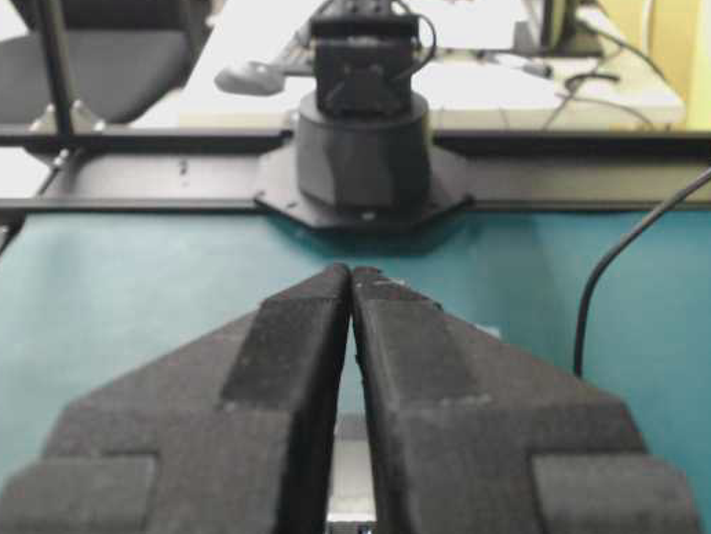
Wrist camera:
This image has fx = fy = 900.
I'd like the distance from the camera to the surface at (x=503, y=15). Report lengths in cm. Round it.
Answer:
139 cm.
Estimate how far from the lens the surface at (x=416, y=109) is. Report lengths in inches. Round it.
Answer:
29 in.
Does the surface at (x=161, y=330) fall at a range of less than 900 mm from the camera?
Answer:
Yes.
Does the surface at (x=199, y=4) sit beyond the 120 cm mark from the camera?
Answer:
Yes.
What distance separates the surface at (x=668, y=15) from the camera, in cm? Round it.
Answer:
165 cm.
